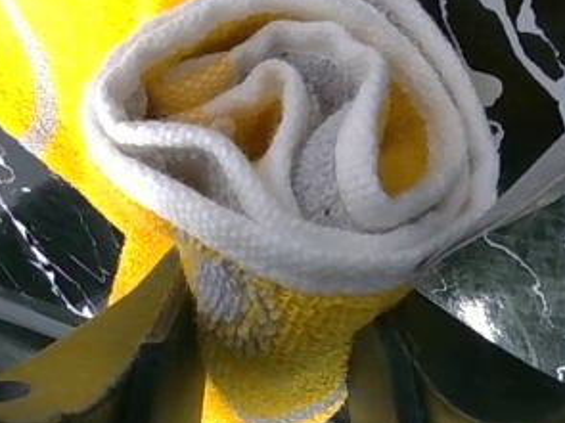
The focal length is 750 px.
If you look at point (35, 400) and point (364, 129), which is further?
point (364, 129)

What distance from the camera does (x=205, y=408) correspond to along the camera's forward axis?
0.442 feet

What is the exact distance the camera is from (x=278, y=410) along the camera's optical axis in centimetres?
13.2

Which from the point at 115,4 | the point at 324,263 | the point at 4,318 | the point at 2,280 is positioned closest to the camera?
the point at 324,263

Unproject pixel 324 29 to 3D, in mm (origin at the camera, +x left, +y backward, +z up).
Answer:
(-6, -113, 28)

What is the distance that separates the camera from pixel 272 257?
0.10m

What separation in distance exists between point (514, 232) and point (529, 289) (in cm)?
1.4

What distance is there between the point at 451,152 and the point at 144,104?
4.8cm

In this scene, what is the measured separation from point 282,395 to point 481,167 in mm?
50

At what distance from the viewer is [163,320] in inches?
3.92

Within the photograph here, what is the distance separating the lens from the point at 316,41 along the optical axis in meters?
0.11

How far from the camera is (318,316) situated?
11.0 centimetres

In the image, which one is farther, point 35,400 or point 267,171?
point 267,171

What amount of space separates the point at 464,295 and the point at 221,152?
0.244 ft

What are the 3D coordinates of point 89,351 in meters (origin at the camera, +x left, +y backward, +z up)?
(0.023, -0.089, -0.016)

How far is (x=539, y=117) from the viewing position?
4.70 inches

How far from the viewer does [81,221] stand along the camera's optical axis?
253 mm

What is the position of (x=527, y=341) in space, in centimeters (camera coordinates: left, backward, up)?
(-5.0, -15.4, -2.6)

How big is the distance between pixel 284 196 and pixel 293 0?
0.106 feet

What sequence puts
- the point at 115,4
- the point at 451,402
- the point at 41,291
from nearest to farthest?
the point at 451,402
the point at 115,4
the point at 41,291

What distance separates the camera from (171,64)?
118 millimetres

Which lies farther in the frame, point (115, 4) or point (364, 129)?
point (115, 4)

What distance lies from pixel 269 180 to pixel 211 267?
1.6cm
